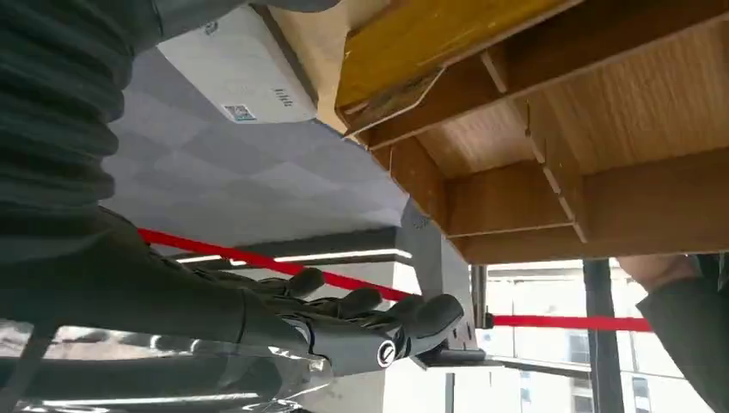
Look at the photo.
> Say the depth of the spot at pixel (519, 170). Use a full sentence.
The camera is separated from the spot at pixel (519, 170) by 278mm.
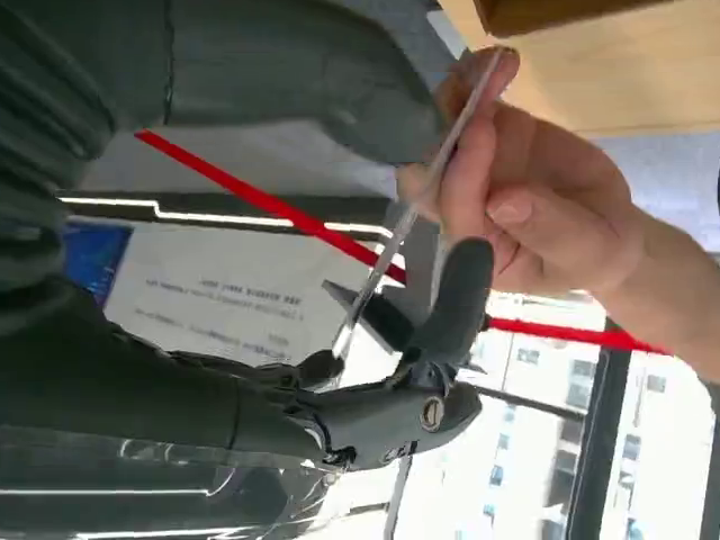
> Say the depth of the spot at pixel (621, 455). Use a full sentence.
The camera is separated from the spot at pixel (621, 455) by 2958mm.
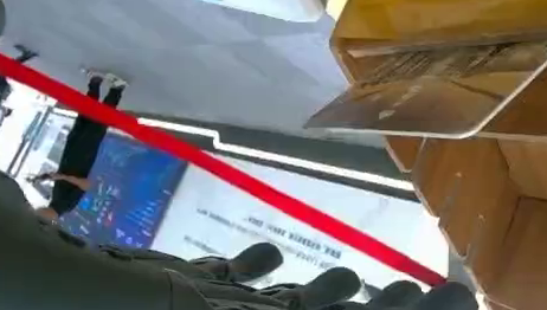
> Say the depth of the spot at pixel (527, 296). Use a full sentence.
The camera is separated from the spot at pixel (527, 296) by 204mm.
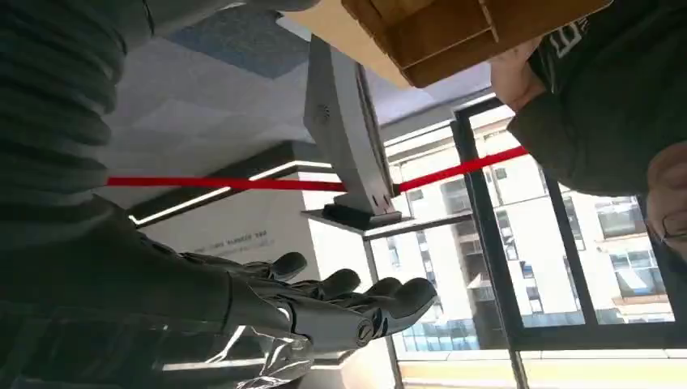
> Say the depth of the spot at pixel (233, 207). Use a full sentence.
The camera is separated from the spot at pixel (233, 207) by 3768mm.
